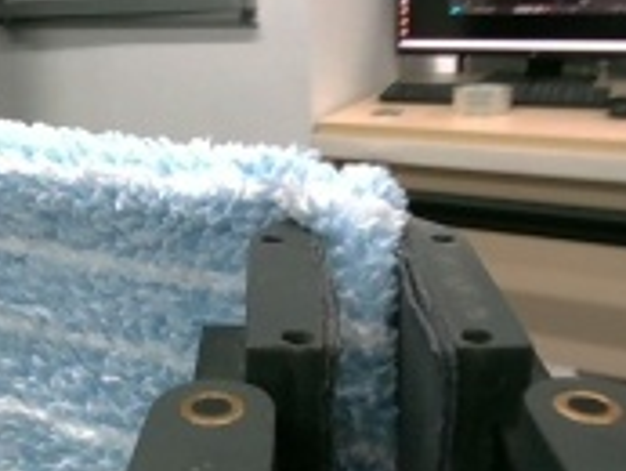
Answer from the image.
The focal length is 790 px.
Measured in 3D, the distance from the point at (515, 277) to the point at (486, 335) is 139 cm.
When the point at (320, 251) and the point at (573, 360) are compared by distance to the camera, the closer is the point at (320, 251).
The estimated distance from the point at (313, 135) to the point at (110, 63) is 47 cm.
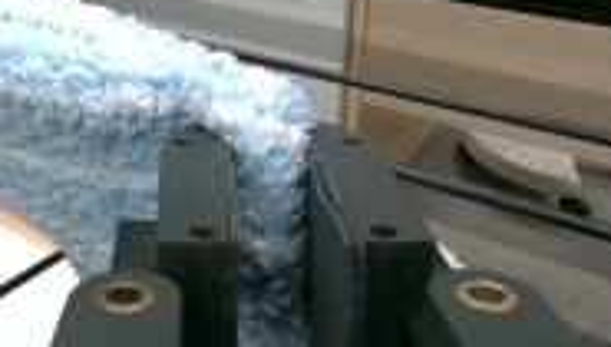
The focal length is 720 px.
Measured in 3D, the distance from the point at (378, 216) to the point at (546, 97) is 144 cm.
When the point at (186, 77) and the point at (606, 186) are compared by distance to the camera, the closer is the point at (186, 77).
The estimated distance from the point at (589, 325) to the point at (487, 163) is 54 cm.
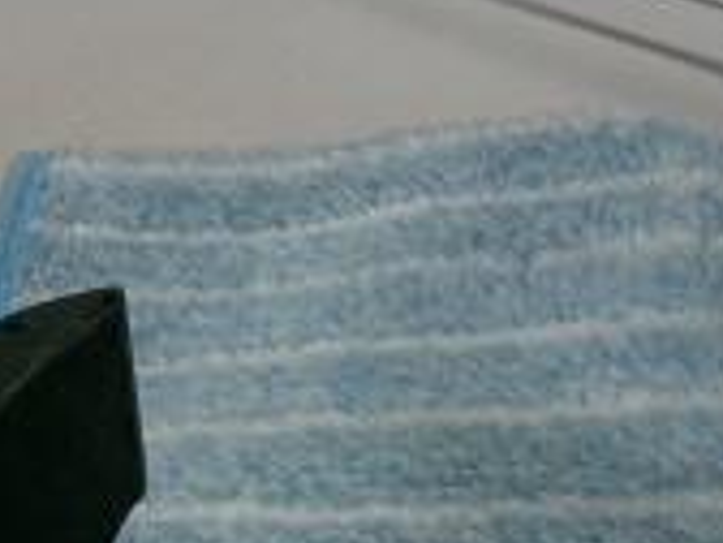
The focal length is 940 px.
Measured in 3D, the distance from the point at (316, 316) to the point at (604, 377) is 6 cm.
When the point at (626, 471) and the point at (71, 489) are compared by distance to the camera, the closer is the point at (71, 489).
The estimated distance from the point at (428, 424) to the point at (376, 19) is 14 cm.
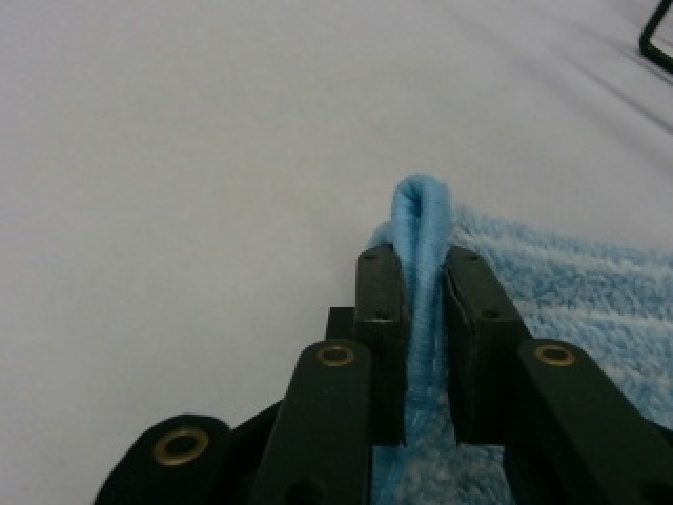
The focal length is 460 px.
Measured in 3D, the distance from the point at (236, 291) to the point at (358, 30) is 12 cm.
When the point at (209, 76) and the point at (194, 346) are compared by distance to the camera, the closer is the point at (194, 346).
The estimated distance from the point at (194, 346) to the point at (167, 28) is 13 cm.
